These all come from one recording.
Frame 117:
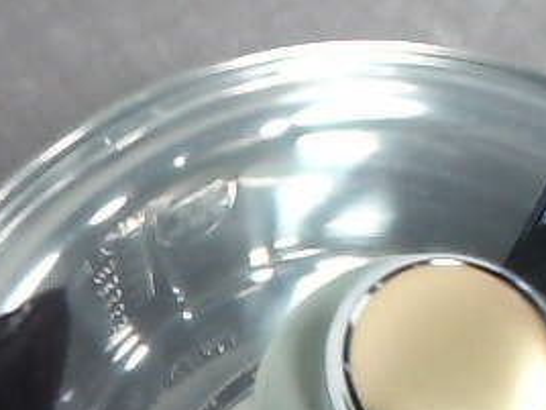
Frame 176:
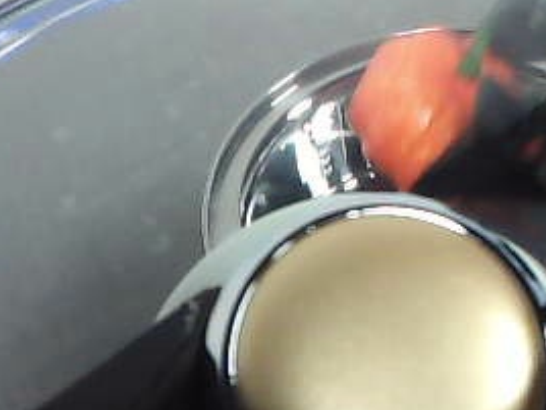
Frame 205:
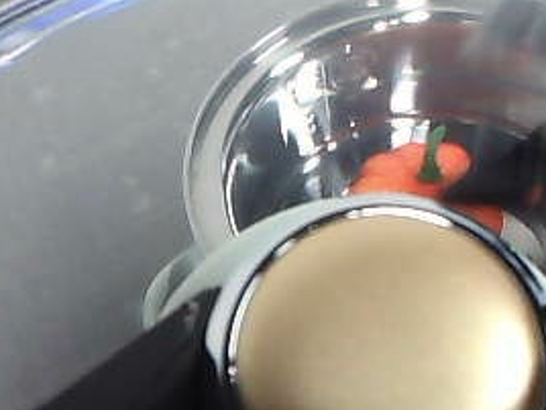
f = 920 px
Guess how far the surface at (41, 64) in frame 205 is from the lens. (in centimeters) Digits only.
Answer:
19.9
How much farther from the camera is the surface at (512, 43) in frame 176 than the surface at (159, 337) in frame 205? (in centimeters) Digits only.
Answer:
9.9
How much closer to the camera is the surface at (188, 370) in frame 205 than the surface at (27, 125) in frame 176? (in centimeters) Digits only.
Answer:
9.4
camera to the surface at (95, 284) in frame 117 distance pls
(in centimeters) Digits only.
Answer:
26.2
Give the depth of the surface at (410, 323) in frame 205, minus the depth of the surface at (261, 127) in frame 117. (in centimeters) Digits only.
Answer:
-16.9
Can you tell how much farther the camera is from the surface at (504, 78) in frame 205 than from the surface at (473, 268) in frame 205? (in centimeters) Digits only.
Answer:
10.6
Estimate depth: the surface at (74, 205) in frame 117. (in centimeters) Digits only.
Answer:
25.6
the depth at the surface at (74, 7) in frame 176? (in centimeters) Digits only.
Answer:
19.3
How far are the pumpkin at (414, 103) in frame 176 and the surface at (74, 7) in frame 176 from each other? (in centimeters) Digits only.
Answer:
8.2
